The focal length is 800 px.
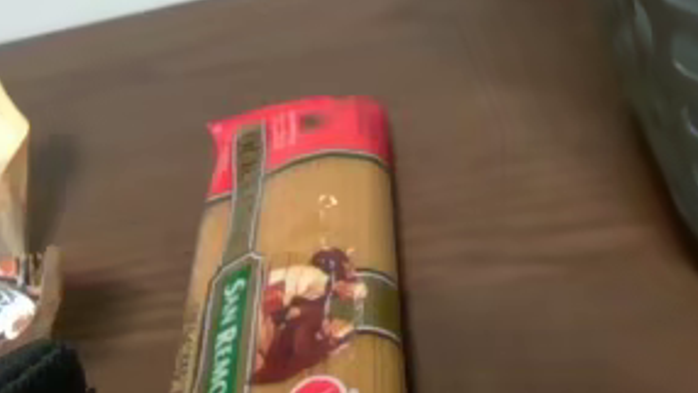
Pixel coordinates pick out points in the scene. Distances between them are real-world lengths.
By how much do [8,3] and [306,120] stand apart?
385 mm

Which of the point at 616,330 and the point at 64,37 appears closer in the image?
the point at 616,330

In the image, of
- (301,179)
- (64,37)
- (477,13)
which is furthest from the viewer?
(64,37)

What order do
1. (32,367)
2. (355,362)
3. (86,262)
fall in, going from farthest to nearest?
1. (86,262)
2. (355,362)
3. (32,367)

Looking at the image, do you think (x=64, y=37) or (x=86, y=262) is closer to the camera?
(x=86, y=262)

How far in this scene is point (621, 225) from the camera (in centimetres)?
32.7

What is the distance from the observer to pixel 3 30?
0.672m

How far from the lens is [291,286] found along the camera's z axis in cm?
30.3

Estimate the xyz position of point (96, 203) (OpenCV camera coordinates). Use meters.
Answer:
(-0.134, 0.003, 0.455)

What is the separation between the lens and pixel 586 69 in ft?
1.380

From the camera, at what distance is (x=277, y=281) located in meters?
0.308

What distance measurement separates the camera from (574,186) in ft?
1.157

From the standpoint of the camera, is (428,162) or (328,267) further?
(428,162)

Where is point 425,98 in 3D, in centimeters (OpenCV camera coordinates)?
(4.4, -5.5, 44.2)

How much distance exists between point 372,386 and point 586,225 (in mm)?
126

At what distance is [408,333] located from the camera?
1.050ft

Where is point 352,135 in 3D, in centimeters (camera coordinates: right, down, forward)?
(0.3, -2.9, 37.3)

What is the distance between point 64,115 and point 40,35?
0.530ft

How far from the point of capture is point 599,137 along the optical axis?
37.4cm

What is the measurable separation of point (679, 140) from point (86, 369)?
26.0 centimetres

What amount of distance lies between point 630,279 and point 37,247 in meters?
0.301

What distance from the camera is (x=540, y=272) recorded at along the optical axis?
321 mm

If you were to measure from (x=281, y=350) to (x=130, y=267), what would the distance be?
15.0cm
